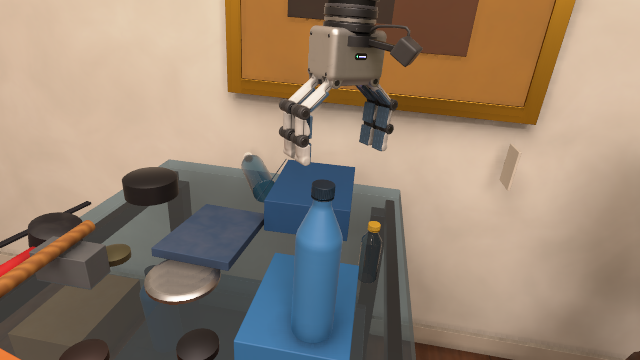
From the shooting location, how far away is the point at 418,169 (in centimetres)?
130.8

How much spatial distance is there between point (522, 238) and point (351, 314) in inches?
39.00

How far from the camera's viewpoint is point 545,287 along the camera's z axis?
55.62 inches

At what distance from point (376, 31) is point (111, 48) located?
1225mm

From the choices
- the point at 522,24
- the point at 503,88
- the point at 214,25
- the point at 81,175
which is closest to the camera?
the point at 522,24

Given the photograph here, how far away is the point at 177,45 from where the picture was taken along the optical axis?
50.00 inches

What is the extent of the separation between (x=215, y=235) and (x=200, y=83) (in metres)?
0.67

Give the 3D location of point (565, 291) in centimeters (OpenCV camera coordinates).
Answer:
(93.8, 42.6, 140.6)

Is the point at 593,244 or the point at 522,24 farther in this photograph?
the point at 593,244

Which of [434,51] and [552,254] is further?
[552,254]

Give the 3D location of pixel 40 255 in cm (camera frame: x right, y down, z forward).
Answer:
(-50.9, 13.8, 67.0)

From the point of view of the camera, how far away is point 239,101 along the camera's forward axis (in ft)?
4.31

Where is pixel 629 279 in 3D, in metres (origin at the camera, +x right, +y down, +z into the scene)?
(1.131, 0.364, 1.345)

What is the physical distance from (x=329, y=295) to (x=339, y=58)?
0.33m

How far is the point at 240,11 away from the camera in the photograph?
1148 millimetres

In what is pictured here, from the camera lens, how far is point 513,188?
128.0cm

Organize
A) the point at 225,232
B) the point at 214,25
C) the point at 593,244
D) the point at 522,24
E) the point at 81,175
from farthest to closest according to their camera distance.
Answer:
the point at 81,175 > the point at 593,244 > the point at 214,25 > the point at 522,24 > the point at 225,232

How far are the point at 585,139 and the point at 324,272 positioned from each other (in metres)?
1.11

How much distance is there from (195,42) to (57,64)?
56.5 centimetres

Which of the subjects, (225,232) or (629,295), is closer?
(225,232)

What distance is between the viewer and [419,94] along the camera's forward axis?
116.3cm

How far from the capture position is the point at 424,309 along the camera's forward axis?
1.54 m

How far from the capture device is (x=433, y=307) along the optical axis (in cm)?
153.3
